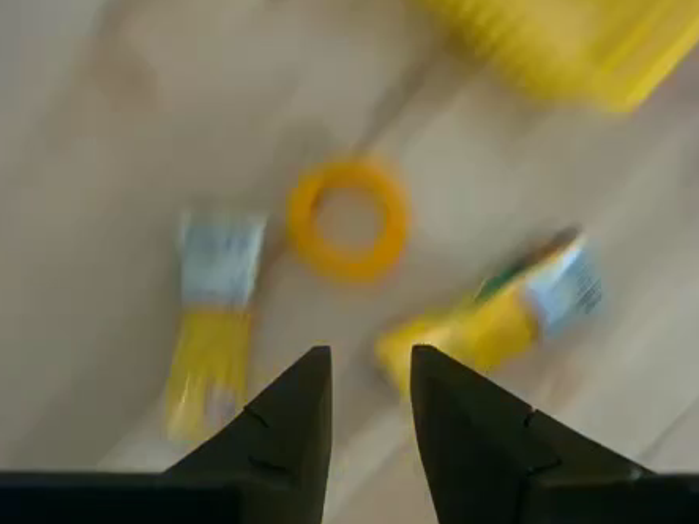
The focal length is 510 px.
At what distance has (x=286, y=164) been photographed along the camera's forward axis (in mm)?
212

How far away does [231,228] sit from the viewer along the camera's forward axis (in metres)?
0.194

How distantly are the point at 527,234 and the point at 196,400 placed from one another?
155 mm

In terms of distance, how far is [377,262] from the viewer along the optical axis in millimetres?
217

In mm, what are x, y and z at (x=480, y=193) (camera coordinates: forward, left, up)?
(220, -55, 29)

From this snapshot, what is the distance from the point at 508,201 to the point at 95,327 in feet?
0.605

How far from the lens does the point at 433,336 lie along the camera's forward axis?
0.204 m

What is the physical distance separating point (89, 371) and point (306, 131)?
5.45 inches

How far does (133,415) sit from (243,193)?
0.108m

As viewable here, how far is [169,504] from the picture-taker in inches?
1.34

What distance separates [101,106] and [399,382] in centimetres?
16.6

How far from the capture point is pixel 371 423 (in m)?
0.225

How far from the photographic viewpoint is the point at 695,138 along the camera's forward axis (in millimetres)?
225

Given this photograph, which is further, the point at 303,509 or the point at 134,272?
the point at 134,272

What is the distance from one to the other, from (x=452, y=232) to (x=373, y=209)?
0.117ft

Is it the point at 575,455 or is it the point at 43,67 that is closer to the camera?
the point at 575,455

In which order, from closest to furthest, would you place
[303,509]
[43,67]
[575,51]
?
[303,509] < [575,51] < [43,67]

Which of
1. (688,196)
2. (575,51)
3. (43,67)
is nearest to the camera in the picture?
(575,51)

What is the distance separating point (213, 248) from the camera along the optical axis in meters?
0.192

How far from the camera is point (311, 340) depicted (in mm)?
220

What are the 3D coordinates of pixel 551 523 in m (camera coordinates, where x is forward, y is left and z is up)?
(0.054, -0.022, -0.028)

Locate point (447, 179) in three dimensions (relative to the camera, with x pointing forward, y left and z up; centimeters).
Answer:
(21.8, -4.1, 3.5)

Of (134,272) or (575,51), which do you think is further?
(134,272)
